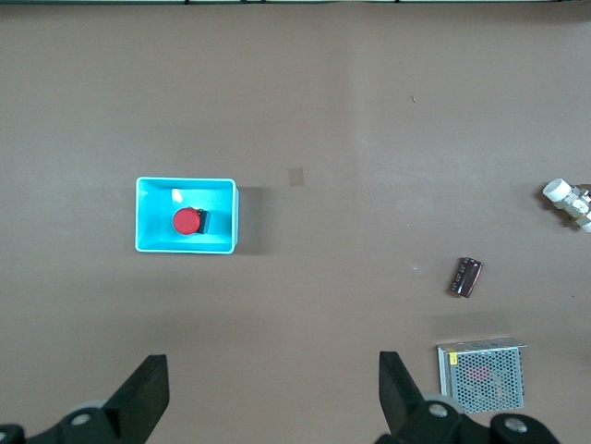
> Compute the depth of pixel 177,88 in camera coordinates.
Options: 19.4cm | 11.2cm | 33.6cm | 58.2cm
58.2cm
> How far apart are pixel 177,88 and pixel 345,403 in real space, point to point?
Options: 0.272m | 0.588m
0.588m
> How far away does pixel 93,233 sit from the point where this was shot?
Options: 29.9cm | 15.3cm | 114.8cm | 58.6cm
58.6cm
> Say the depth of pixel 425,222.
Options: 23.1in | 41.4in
23.1in
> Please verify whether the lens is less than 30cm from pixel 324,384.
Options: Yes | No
No
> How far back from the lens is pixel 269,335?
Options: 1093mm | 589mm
589mm
